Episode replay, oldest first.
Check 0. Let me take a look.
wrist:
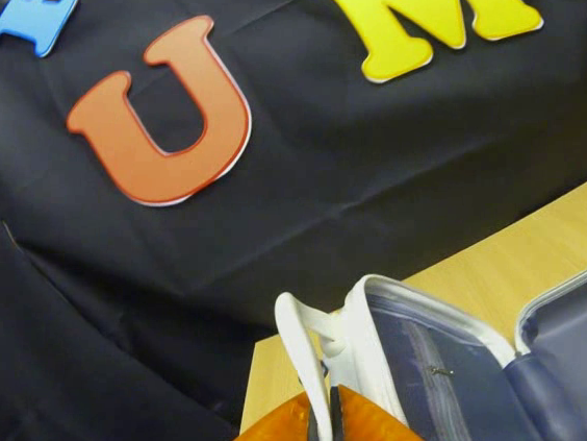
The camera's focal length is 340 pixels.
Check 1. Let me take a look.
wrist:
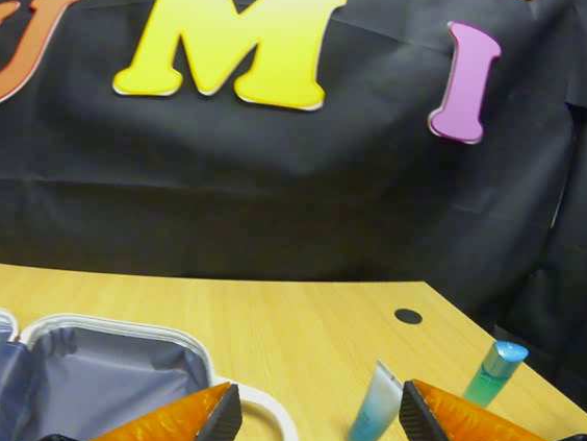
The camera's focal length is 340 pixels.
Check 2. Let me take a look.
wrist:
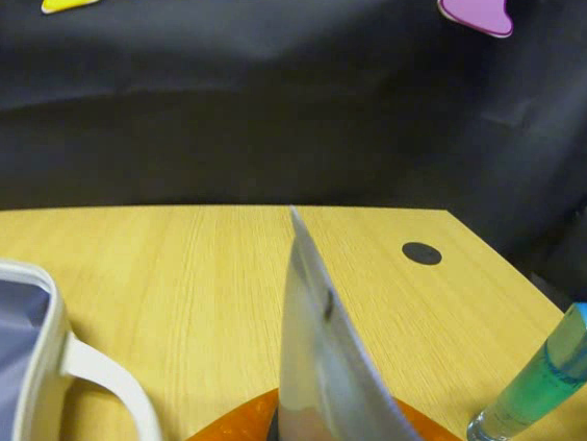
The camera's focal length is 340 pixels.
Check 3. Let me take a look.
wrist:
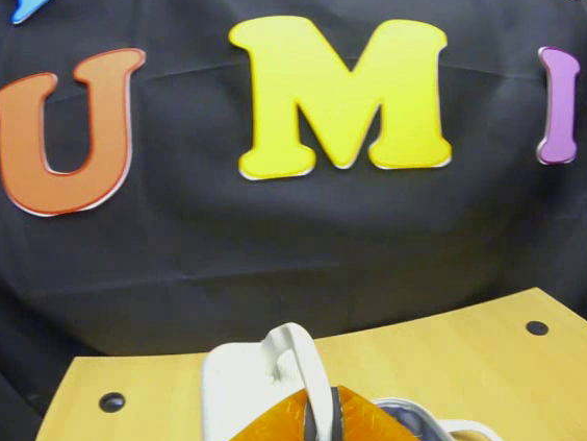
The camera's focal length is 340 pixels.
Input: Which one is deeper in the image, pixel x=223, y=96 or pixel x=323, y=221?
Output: pixel x=323, y=221
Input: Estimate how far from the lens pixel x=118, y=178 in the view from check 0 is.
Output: 0.485m
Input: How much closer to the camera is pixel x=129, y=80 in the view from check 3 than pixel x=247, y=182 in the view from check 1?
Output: 0.117m
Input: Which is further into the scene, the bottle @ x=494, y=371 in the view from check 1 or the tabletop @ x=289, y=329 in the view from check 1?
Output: the tabletop
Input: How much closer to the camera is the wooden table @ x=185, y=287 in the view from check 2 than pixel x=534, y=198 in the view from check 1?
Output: 0.369m
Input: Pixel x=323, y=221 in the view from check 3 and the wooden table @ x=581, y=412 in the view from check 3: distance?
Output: 0.561m
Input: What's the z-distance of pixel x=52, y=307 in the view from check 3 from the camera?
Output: 0.487m
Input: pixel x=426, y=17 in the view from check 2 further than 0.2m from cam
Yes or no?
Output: yes
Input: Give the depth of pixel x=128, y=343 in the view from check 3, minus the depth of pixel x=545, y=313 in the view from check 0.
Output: 0.258m
